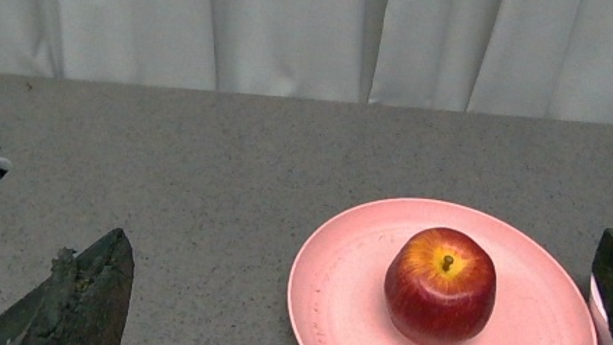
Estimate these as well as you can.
Question: Would nudging the apple a little to the left in the camera's view make the gap between the apple and the gripper smaller or larger?
Answer: Smaller.

Question: If one sentence says the apple is not left of centre and another says the apple is not right of centre, which sentence is wrong, the first or the second?
Answer: The second.

